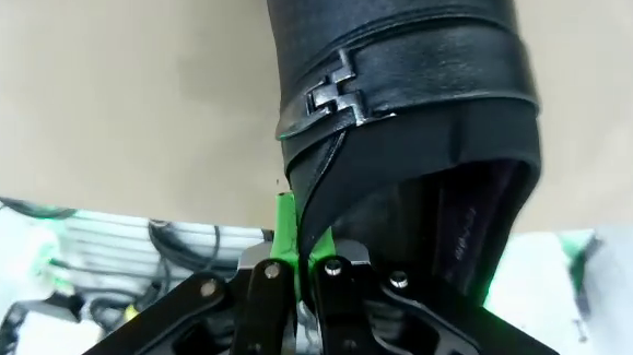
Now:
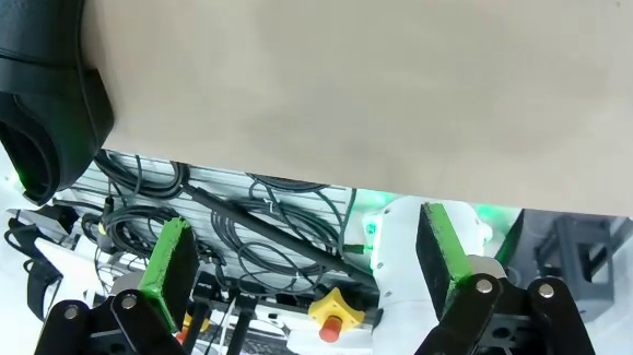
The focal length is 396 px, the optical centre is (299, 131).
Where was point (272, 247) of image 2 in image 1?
hidden
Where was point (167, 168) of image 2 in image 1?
[250, 242]
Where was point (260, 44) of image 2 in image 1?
[576, 106]
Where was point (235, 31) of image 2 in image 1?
[564, 93]
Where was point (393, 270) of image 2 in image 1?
[520, 305]
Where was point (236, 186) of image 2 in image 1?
hidden
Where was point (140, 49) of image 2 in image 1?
hidden
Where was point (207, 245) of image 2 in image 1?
hidden
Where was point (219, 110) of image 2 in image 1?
hidden
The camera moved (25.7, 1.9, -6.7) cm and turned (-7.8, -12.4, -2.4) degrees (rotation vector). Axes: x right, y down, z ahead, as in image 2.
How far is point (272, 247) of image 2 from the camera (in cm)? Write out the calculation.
Same point in image 1: hidden, so can't triangulate
Estimated depth ≈ 68.6 cm
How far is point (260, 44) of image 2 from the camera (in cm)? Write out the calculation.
Same point in image 1: (576, 106)
Lens distortion: too large to triangulate
Estimated depth ≈ 24.1 cm
